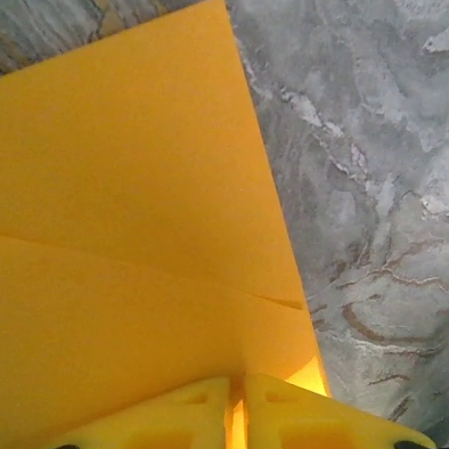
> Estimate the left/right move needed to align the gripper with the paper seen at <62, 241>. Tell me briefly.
Roughly 2.5cm to the left for the paper seen at <62, 241>.
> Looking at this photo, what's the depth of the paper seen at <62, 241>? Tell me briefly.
Its depth is about 6.5cm.
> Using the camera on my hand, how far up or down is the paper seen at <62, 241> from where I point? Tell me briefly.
The paper seen at <62, 241> is 4.2cm up.
